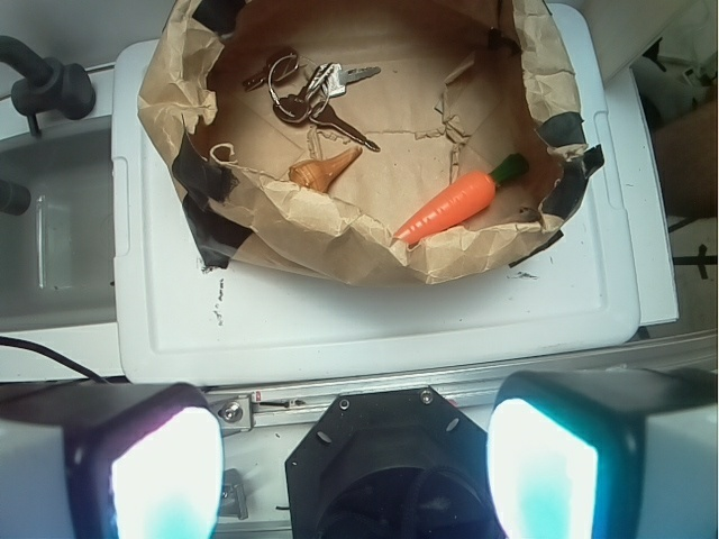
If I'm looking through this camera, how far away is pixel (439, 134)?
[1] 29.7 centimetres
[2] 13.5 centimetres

1

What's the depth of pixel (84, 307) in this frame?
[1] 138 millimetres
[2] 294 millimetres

2

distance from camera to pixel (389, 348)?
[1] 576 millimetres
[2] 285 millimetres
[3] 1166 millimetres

2

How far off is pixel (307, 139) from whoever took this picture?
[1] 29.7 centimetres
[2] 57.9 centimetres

1

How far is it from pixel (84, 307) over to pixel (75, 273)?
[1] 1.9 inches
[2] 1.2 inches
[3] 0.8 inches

2

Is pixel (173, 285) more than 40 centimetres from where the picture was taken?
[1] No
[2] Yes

1

